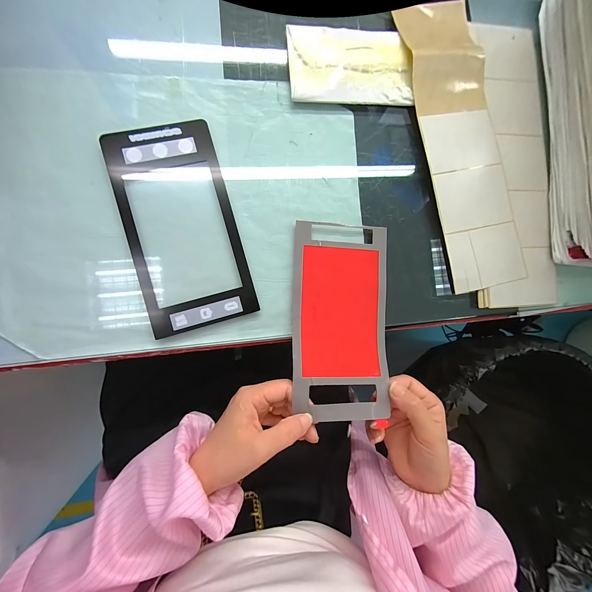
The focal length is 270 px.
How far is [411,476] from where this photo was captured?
0.273 m

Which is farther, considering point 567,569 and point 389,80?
point 567,569

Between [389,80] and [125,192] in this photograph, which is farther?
[389,80]

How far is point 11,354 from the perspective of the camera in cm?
23.4

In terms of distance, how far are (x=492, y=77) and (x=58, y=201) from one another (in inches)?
19.32

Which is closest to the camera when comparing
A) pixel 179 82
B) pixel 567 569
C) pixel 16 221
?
pixel 16 221

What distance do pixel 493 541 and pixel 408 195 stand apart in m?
0.379

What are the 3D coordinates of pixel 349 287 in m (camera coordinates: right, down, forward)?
(0.057, -0.009, 0.284)

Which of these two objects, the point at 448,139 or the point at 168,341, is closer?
the point at 168,341

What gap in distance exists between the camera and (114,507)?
0.745 feet

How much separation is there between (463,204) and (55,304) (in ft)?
1.422

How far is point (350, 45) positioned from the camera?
29.0cm

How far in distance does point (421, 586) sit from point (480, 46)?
1.724ft

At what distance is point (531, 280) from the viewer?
31.1 cm

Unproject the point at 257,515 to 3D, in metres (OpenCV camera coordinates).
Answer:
(-0.044, 0.253, 0.305)

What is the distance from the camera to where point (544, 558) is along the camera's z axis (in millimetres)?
577

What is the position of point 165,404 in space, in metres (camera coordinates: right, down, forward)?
(-0.206, 0.171, 0.419)

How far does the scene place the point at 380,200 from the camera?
0.294 m

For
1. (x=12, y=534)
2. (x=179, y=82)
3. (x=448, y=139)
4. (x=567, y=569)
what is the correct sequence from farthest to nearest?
(x=567, y=569), (x=12, y=534), (x=448, y=139), (x=179, y=82)

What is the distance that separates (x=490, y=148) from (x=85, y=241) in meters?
0.449

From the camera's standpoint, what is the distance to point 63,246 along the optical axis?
0.245 metres

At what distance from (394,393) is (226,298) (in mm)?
190

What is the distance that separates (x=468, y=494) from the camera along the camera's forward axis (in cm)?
24.4
